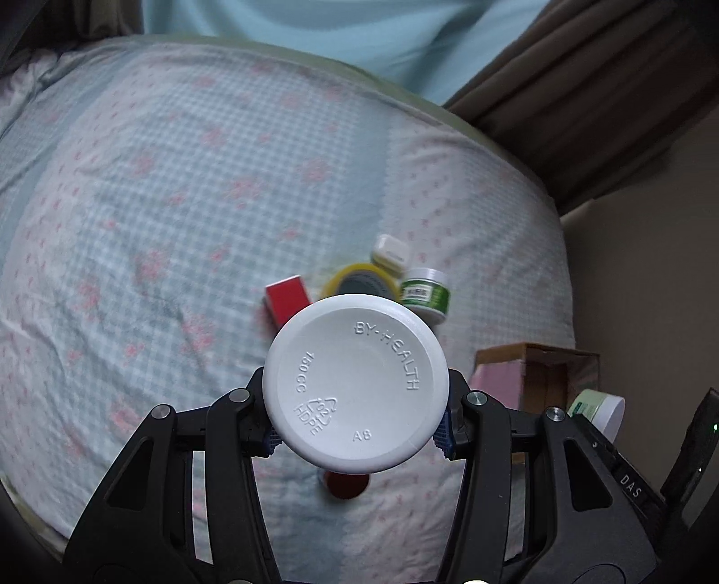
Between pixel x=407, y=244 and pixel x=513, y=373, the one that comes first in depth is pixel x=513, y=373.
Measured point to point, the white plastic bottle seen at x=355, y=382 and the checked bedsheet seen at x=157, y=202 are 40 cm apart.
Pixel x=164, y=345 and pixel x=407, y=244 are 39 cm apart.
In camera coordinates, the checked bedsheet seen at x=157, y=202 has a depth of 31 cm.
